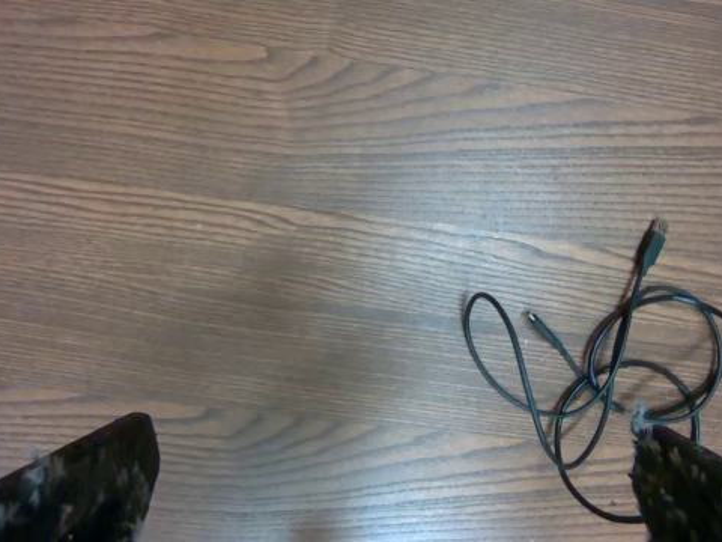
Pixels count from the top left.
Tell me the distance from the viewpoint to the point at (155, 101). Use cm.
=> roughly 39.3 centimetres
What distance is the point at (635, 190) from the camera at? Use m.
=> roughly 0.384 metres
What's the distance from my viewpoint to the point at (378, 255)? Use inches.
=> roughly 15.3 inches
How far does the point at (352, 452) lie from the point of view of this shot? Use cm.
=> roughly 38.9 centimetres
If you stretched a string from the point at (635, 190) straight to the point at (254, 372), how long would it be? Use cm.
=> roughly 34.1 centimetres
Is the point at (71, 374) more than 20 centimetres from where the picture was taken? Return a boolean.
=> true
